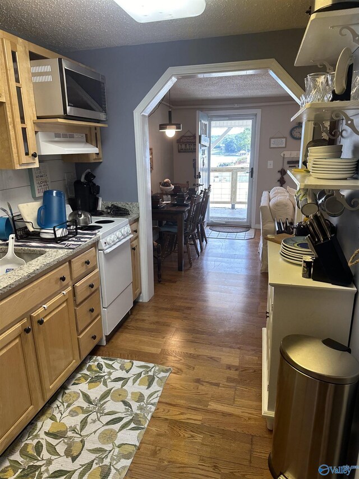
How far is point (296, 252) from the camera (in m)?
1.89
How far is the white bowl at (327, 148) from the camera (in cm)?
157.3
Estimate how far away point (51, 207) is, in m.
2.35
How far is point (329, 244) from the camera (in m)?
1.59
